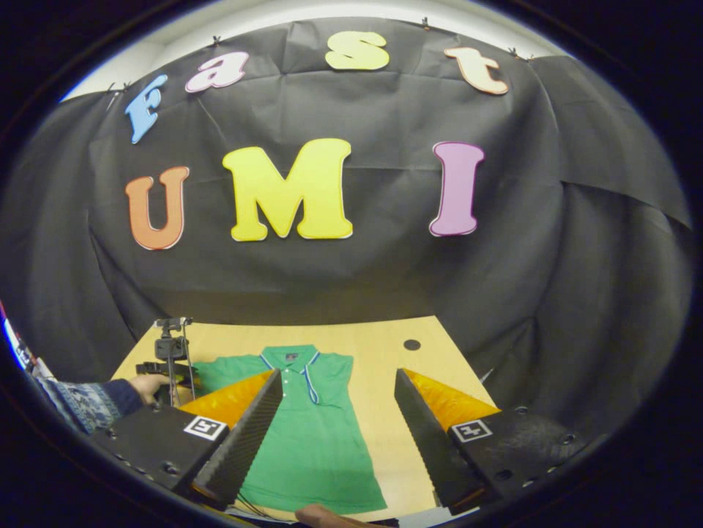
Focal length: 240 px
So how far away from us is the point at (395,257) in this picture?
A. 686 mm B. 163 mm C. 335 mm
A
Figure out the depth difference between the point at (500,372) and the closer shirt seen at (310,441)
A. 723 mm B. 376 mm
B
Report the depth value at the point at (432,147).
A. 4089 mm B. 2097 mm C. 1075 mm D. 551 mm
D
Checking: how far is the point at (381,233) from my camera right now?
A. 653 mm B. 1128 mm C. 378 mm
A
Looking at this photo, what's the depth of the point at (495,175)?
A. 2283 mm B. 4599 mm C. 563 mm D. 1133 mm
C
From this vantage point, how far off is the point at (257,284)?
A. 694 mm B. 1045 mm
A
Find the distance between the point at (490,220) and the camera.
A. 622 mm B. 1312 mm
A
